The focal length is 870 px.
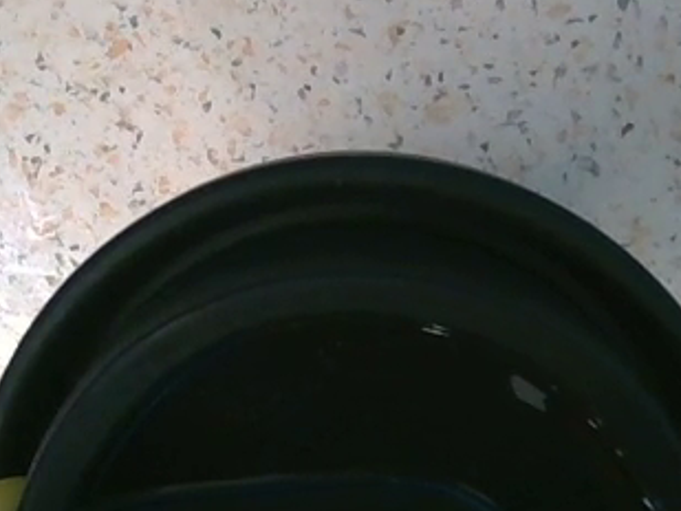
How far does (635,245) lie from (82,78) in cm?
13.4

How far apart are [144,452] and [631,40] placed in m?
0.15

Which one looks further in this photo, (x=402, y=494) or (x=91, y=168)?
(x=91, y=168)

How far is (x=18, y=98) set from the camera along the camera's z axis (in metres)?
0.20

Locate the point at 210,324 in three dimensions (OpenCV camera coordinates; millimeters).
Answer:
(-11, 6, 77)

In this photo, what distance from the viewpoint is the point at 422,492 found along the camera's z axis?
8.0 centimetres

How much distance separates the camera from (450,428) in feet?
0.26

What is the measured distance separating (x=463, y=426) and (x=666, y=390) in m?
0.03

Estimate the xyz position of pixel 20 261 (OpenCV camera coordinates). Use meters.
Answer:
(-0.076, 0.001, 0.206)

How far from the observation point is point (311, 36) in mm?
196

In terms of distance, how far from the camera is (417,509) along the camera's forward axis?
80 mm

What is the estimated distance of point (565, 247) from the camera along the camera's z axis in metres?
0.09

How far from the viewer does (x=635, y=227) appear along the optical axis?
0.650 ft

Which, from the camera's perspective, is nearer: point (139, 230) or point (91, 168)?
point (139, 230)

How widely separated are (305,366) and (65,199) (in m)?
0.14

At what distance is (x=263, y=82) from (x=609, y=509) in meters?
0.14

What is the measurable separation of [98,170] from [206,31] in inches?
1.62

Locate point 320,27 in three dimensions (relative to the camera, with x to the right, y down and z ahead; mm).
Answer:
(-5, -52, 195)

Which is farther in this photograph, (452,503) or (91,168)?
(91,168)

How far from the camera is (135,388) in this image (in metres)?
0.08

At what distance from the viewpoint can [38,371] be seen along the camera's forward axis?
0.299 feet
